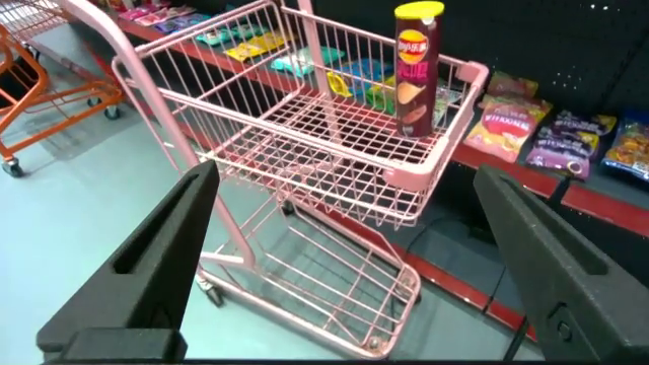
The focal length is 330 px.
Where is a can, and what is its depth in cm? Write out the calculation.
Position in the image: (416, 66)
Edges: (394, 68), (437, 69)
Size in pixels = sqrt((437 - 394)^2 + (69 - 68)^2) = 43 px
True size ≈ 6.5 cm
Distance from the camera = focal length * true size / size in pixels = 330 * 6.5 / 43 = 49.9 cm
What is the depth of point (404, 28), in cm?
48.3
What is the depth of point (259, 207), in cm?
125.4
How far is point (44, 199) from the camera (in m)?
1.410
